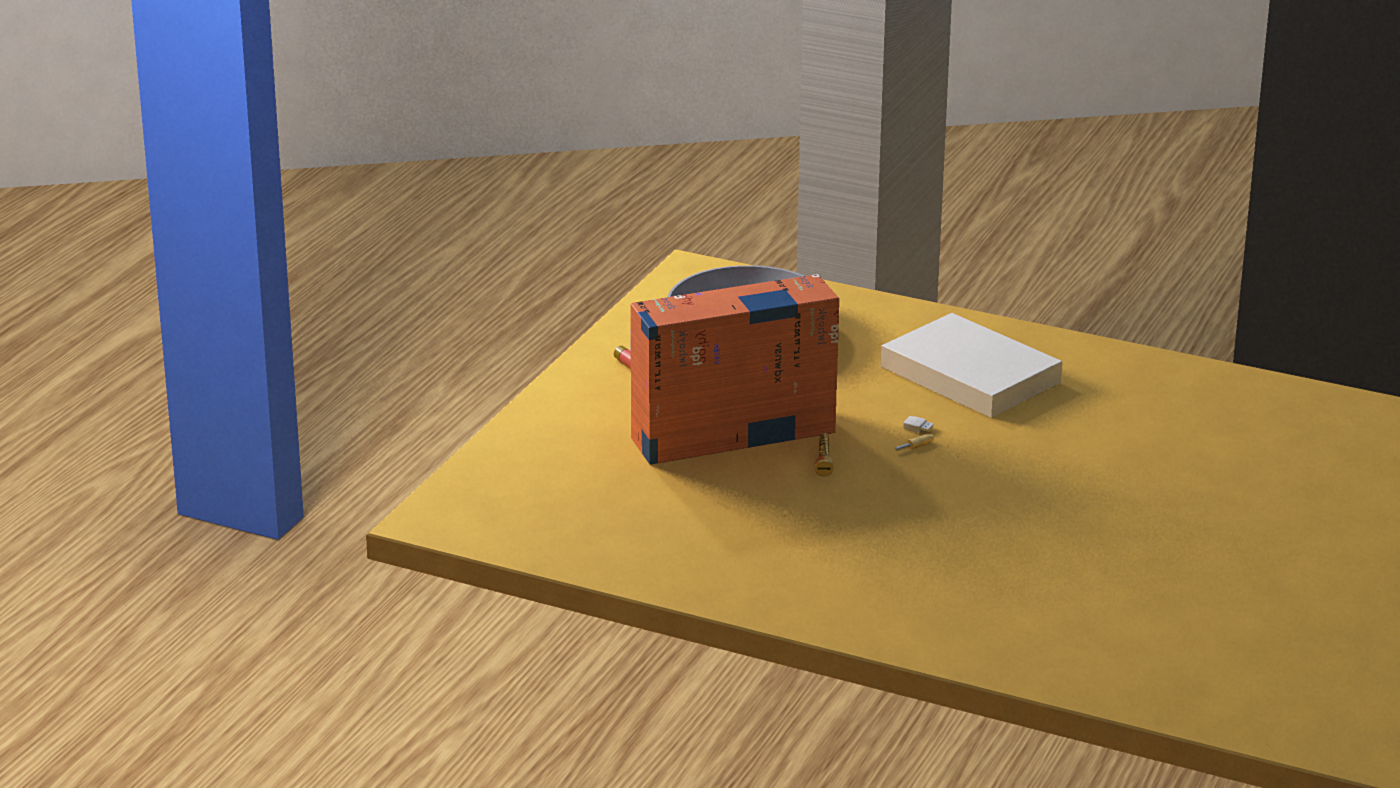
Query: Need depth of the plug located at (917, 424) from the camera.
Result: 3.06 m
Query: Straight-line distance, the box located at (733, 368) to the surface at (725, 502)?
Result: 0.14 m
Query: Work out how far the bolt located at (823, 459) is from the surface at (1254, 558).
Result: 0.43 m
